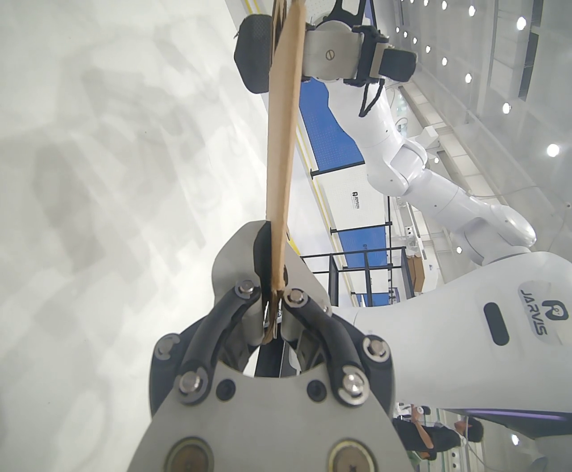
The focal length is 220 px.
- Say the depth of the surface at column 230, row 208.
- ~37.9 cm
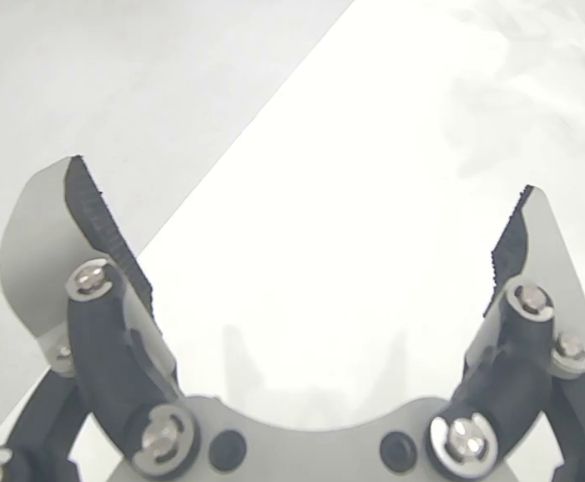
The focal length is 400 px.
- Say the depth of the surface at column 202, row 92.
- ~119.2 cm
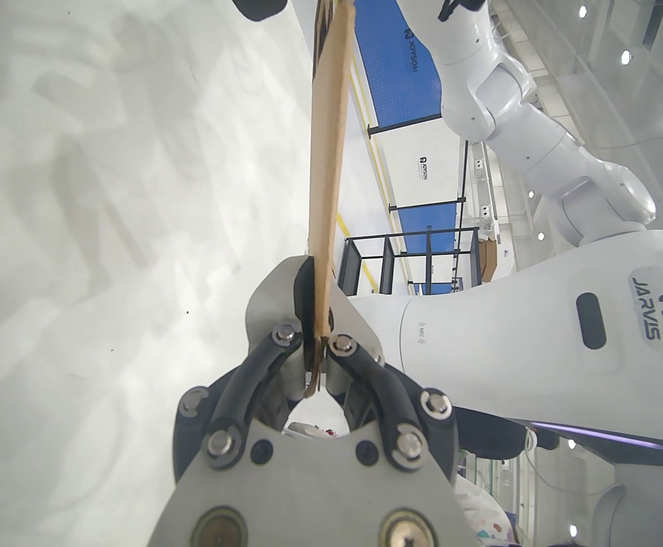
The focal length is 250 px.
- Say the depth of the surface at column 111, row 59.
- ~17.1 cm
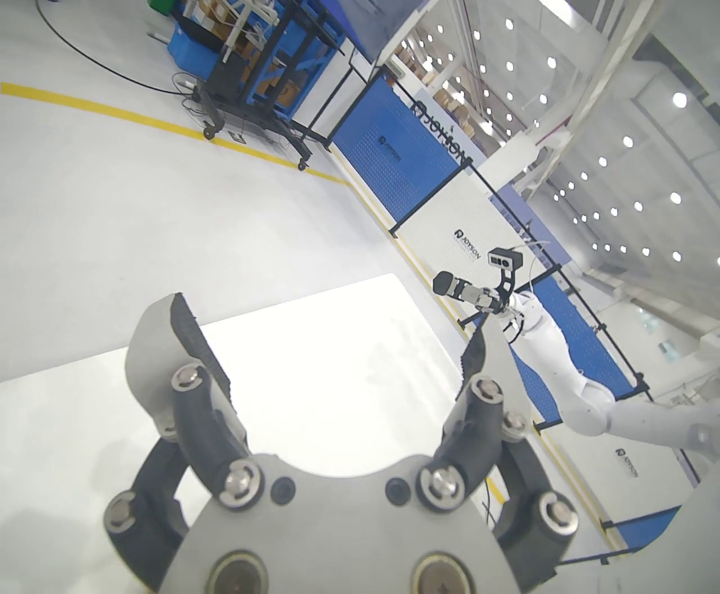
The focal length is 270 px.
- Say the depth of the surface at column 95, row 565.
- ~17.1 cm
